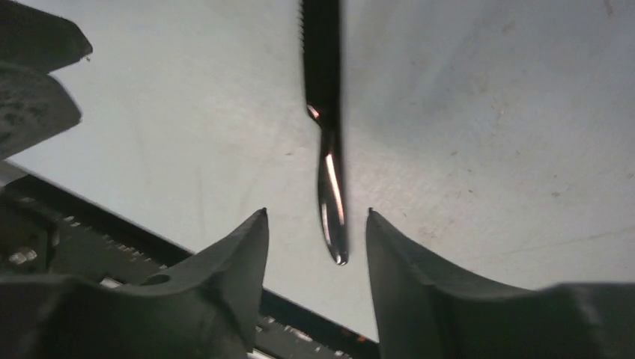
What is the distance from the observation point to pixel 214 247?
0.321 feet

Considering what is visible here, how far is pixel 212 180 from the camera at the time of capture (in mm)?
208

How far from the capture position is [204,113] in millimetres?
187

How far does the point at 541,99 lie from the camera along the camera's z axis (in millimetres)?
154

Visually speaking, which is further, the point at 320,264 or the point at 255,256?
the point at 320,264

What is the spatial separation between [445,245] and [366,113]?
99 millimetres

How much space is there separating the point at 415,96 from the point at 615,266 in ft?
0.52

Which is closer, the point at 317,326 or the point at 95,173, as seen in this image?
the point at 95,173

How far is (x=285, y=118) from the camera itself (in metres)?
0.18

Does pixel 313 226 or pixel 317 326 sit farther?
pixel 317 326

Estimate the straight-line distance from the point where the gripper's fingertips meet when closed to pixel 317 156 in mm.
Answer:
49

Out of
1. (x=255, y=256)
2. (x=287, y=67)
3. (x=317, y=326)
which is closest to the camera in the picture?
(x=255, y=256)

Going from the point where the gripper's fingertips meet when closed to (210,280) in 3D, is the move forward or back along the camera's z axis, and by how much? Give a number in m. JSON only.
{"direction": "back", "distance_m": 0.077}

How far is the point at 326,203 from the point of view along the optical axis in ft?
0.66

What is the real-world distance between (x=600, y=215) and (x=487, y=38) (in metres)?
0.12

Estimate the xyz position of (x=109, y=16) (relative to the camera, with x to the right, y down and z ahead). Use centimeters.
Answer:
(-11.2, -8.6, 16.9)

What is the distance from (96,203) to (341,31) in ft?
0.69

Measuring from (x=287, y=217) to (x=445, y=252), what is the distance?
10.4cm

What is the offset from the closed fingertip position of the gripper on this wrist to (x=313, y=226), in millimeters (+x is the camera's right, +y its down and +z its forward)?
(-3, 14, 62)

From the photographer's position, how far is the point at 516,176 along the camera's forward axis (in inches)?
6.83

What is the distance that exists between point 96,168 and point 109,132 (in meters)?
0.03

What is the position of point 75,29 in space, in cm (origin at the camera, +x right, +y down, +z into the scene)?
(-9.7, -6.0, 12.7)

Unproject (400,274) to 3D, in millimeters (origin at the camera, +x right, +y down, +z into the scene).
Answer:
(21, 24, 82)

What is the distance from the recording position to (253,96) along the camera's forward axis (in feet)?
0.58

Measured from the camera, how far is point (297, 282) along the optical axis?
0.782 ft

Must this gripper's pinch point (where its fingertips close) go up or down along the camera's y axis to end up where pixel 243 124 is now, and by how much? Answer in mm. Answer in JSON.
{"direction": "up", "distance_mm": 49}

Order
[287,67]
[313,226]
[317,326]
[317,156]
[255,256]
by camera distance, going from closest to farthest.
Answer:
[255,256], [287,67], [317,156], [313,226], [317,326]
